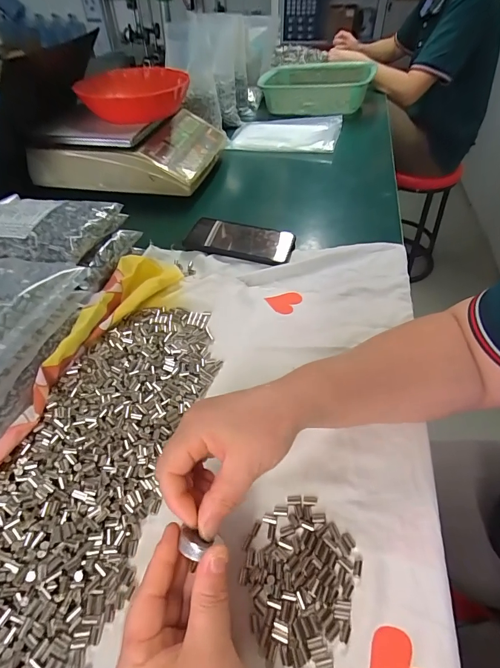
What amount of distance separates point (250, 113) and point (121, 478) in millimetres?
1047

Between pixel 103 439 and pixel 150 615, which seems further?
pixel 103 439

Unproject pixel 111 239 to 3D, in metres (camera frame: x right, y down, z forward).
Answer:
(-0.185, -0.126, 0.485)

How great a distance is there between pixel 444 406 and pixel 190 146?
2.160 feet

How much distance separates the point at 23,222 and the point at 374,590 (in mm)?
504

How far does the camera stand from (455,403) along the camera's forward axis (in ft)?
1.036

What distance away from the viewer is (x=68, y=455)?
313 millimetres

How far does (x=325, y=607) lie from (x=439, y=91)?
132.6 cm

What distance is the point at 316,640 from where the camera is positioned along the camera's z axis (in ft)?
0.781

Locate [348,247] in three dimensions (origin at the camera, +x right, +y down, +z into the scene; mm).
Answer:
(147, -130, 542)

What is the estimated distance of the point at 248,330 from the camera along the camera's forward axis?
1.438 feet

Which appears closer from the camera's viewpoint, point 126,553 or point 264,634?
point 264,634

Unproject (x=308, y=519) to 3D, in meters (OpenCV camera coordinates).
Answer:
(0.047, 0.148, 0.289)

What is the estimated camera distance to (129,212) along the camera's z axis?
71.4 cm

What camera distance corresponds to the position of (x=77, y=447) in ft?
1.050

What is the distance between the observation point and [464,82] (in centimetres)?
108.3

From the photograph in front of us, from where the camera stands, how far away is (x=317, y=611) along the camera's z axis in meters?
0.247

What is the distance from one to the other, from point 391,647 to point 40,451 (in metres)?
0.306

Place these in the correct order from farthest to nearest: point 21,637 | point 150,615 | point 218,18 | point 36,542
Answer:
1. point 218,18
2. point 36,542
3. point 21,637
4. point 150,615

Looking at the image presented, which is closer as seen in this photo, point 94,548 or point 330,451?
point 94,548

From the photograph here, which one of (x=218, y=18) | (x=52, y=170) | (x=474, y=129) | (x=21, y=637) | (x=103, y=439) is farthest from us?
(x=474, y=129)

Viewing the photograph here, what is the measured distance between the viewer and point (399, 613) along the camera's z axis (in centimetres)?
24.7

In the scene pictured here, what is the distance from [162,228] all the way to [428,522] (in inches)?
26.19
